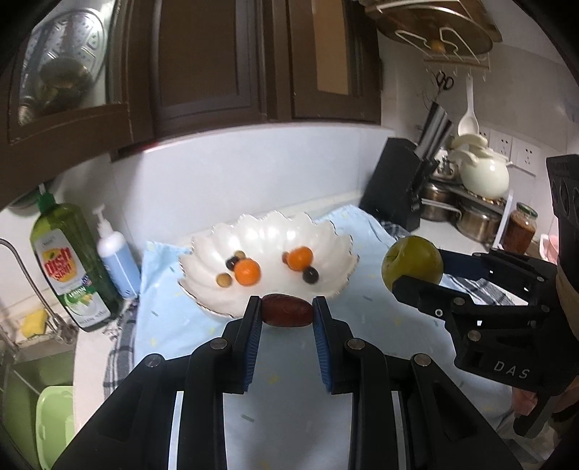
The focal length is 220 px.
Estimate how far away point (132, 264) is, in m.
0.331
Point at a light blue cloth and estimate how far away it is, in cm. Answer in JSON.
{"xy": [286, 423], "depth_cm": 18.3}
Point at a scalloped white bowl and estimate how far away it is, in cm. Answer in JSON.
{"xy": [264, 239], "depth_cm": 45.7}
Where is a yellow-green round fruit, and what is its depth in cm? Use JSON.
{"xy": [413, 256], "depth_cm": 13.0}
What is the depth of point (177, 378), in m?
0.063
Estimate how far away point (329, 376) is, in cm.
7.0
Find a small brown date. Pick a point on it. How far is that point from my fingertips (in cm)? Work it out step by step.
Where the fingertips would meet: at (286, 303), depth ≈ 13.1 cm
Small brown date: at (280, 309), depth ≈ 11.3 cm
Forward = object depth - fingertip depth = 11.3 - 13.1 = -1.8 cm
Right of the fingertips ≈ -0.3 cm
Down from the fingertips ≈ -0.2 cm
Total distance = sqrt(forward^2 + right^2 + down^2) = sqrt((-1.8)^2 + (-0.3)^2 + (-0.2)^2) = 1.8 cm
